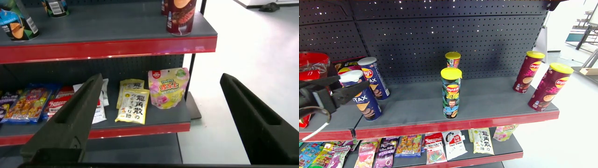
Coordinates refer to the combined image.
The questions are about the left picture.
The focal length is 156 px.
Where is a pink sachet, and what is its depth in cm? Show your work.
Location: (168, 88)
Opposite edges: (150, 90), (186, 86)
Apparent span = √((186 − 150)² + (90 − 86)²) = 36 px
True span ≈ 16.4 cm
Distance = focal length × true span / apparent span = 156 × 16.4 / 36 = 71.1 cm
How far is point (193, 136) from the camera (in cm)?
132.7
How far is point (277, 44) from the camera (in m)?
2.32
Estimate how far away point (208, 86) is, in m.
1.75
